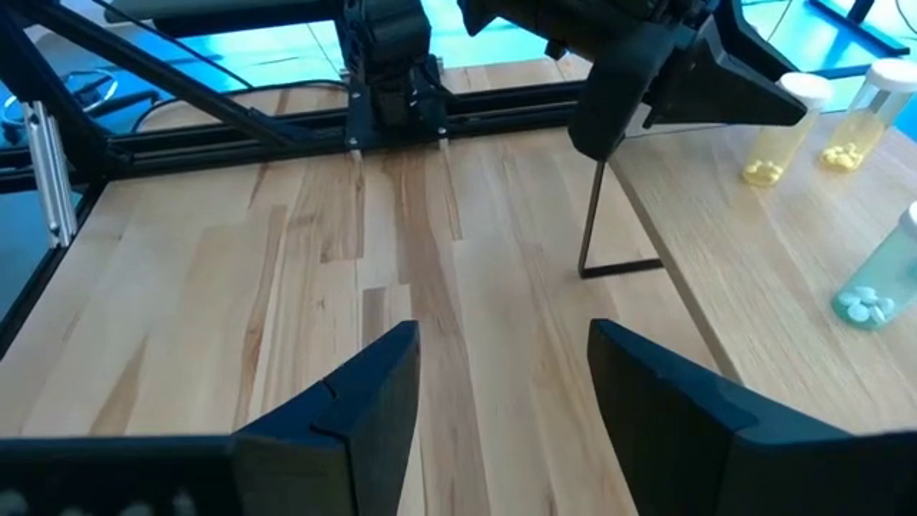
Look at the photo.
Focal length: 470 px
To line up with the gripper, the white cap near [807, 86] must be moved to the left in this image.
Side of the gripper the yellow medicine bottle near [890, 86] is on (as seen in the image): right
